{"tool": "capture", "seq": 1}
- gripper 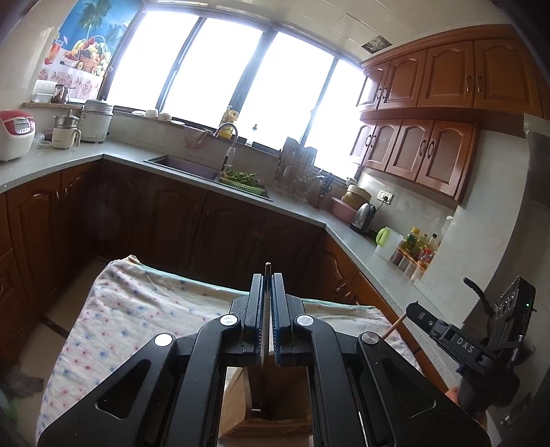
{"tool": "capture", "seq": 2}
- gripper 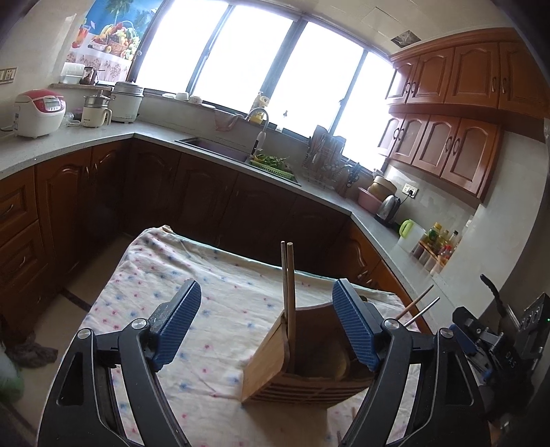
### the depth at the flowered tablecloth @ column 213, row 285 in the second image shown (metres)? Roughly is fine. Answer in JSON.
{"result_m": 0.4}

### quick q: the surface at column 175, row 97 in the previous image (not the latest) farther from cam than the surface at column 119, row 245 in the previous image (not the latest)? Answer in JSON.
{"result": true}

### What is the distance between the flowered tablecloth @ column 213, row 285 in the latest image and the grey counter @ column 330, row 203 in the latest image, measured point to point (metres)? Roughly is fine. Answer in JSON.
{"result_m": 1.0}

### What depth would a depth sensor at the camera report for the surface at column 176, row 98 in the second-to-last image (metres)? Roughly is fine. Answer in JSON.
{"result_m": 1.5}

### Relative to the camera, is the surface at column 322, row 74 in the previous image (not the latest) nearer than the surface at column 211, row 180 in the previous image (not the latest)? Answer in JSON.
{"result": false}

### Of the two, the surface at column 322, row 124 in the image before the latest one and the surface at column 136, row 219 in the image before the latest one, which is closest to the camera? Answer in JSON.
{"result": "surface at column 136, row 219 in the image before the latest one"}

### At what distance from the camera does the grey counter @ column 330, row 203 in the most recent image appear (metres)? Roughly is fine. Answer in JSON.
{"result_m": 1.2}

